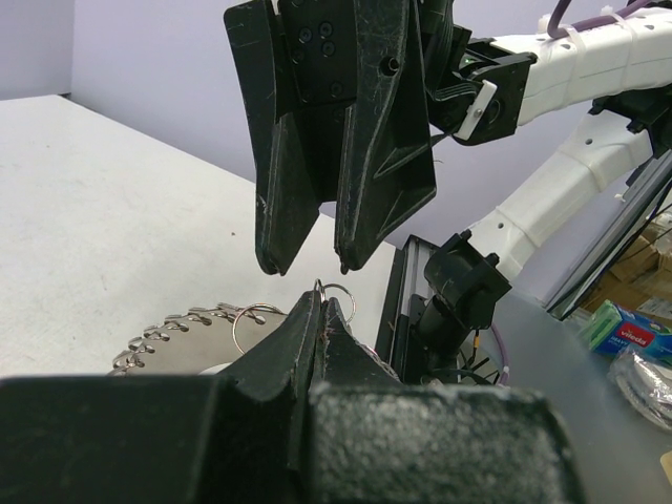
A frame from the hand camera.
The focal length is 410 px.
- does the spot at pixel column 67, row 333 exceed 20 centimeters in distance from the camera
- Yes
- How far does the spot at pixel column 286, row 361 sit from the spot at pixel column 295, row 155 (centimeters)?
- 11.4 centimeters
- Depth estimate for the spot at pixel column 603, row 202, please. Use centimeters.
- 67.6 centimeters
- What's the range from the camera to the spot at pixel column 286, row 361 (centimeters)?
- 8.6 centimeters
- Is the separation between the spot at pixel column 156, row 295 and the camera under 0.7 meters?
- Yes
